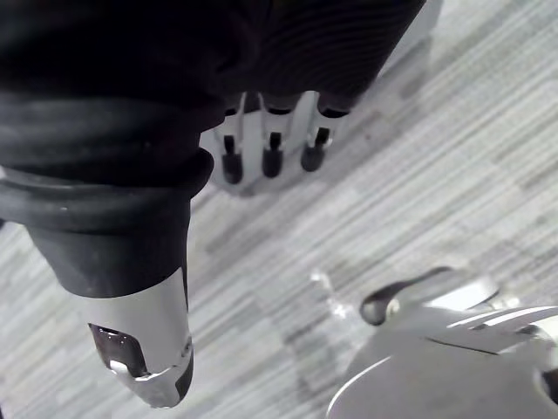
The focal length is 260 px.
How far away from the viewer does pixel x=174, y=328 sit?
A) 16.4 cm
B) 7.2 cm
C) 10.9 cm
B
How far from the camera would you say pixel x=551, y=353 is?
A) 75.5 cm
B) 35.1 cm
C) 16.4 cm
C
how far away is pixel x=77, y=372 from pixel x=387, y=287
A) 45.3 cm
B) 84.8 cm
B
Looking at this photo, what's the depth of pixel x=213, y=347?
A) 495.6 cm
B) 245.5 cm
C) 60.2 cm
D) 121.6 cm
C
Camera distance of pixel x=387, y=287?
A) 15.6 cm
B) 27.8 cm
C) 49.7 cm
C
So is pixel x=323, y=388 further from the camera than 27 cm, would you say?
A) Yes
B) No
A
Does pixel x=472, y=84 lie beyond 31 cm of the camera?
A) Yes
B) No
A
